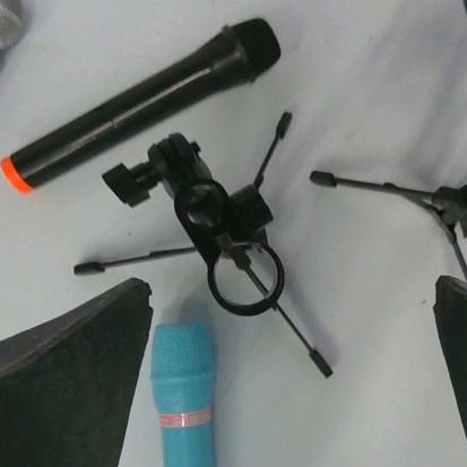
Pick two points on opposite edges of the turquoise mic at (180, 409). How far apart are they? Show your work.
Physical size ≈ 3.8 cm
Opposite edges: (156, 410), (212, 409)
Size in pixels = sqrt((212 - 156)^2 + (410 - 409)^2) = 56 px
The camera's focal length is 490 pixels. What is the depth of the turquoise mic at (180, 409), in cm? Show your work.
Distance = focal length * physical size / size in pixels = 490 * 3.8 / 56 = 33.2 cm
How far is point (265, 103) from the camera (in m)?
0.423
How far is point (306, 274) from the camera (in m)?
0.392
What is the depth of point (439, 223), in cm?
39.4
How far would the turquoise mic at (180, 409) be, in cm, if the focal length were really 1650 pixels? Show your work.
Distance = focal length * physical size / size in pixels = 1650 * 3.8 / 56 = 112.0 cm
